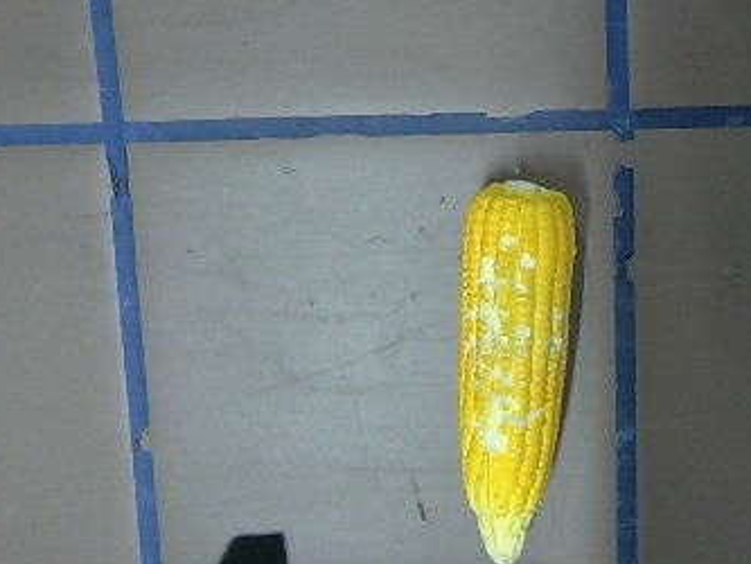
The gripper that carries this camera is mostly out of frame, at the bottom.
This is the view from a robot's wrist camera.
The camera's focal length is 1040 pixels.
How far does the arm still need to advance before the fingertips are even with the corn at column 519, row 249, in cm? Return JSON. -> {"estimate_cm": 28.7}
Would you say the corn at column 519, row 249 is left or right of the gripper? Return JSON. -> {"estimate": "left"}
